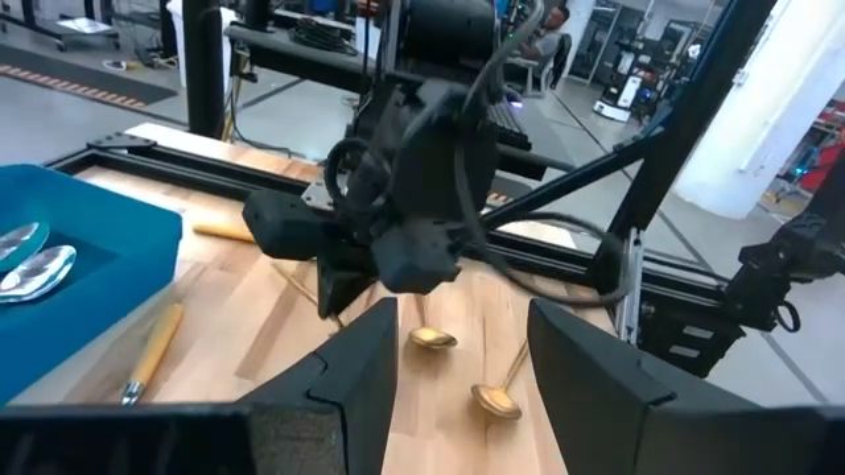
Is the left half of the image free of the orange handle seen at (168,322)? -> no
In top-left-origin pixel coordinates, is the y of the orange handle seen at (168,322) minus the y of the gold spoon seen at (491,396) negative or positive? -> negative
Would a coin placed midway between the orange handle seen at (168,322) and the gold spoon seen at (491,396) be on the right of the gold spoon seen at (491,396) in the photo? -> no
With y measured upward from the image's bottom edge, is the y of the orange handle seen at (168,322) greater than the y of the gold spoon seen at (491,396)? -> yes
